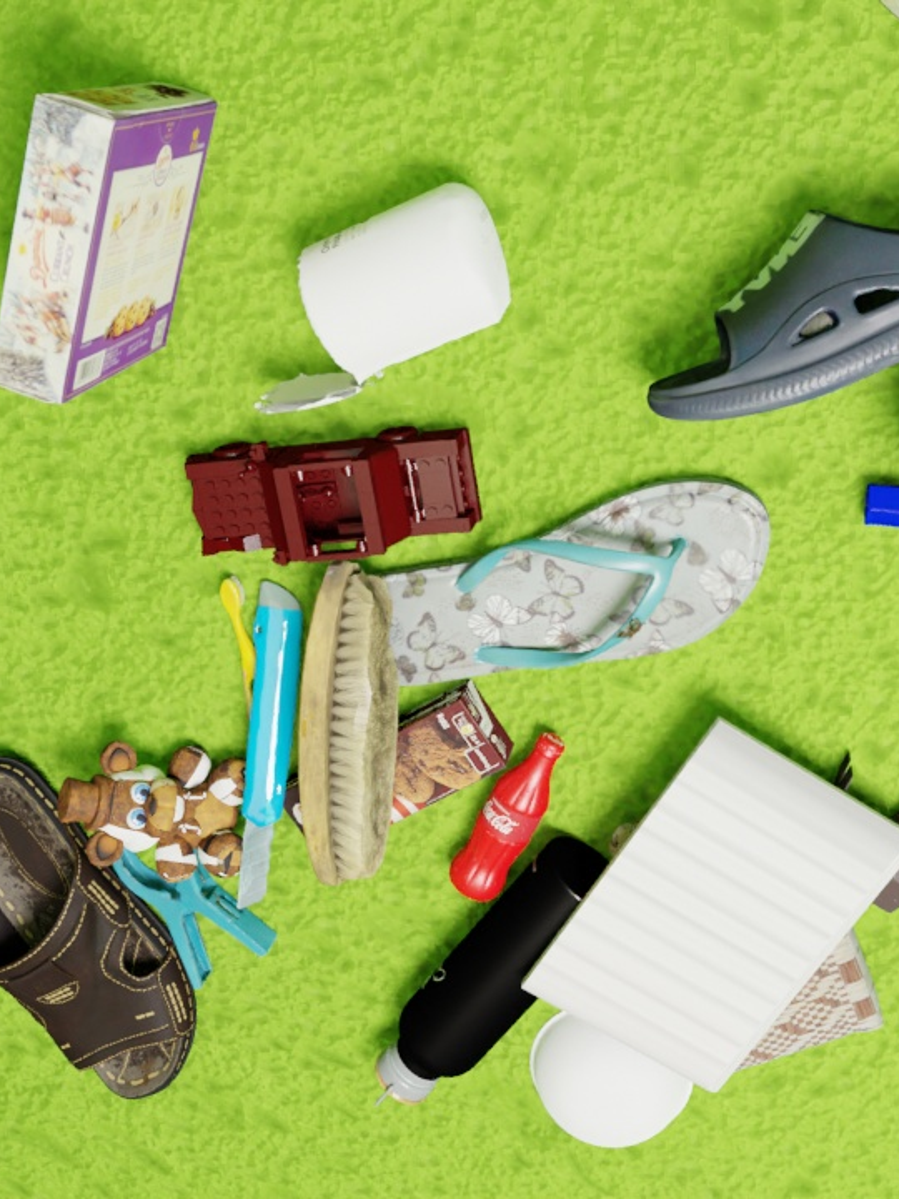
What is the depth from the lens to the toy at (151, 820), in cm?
95.7
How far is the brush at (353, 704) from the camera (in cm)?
89.7
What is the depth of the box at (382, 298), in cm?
82.5
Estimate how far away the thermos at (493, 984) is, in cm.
98.3
